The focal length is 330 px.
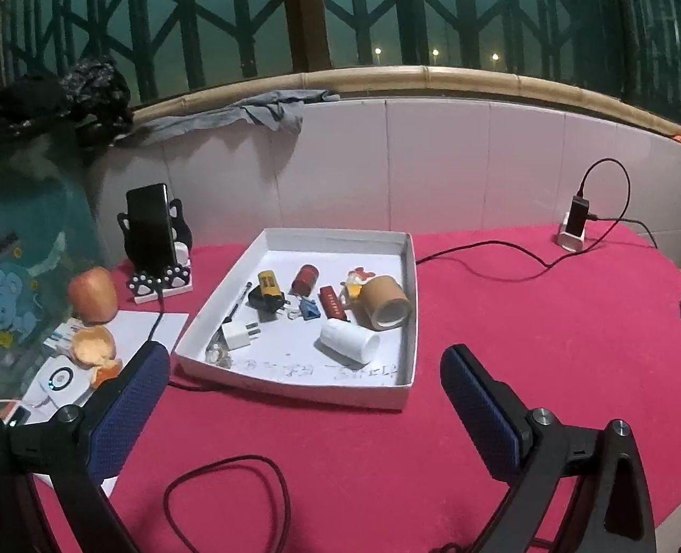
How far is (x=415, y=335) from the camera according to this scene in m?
0.333

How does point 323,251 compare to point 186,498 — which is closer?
point 186,498

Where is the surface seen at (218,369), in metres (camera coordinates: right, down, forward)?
(-0.118, 0.093, 0.299)

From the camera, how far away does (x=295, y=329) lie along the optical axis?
400 mm

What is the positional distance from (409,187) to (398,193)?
0.023m

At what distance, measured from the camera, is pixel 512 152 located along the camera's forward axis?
528mm

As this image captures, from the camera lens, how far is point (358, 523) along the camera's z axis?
0.685 ft

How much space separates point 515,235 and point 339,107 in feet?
1.345

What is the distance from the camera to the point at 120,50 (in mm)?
522

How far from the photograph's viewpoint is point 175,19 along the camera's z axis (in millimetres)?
511

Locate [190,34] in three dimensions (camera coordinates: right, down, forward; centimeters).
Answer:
(-33.0, -55.6, 53.8)

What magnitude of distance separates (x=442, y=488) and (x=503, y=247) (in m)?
0.444

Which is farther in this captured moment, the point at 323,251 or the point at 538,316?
the point at 323,251

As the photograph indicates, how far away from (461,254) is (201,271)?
1.462 ft

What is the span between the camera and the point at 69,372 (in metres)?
0.293

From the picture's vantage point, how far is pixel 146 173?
49.8 cm

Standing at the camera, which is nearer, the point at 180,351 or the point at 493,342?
the point at 180,351
